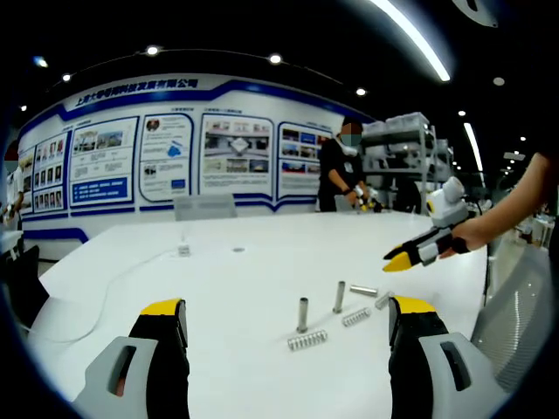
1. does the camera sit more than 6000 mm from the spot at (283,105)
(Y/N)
N
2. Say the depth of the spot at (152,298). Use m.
0.261
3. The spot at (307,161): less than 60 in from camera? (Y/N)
N
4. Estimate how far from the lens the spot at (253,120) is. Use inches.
86.2
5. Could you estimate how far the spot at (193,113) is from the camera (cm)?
182.7
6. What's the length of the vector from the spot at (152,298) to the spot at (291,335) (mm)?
267
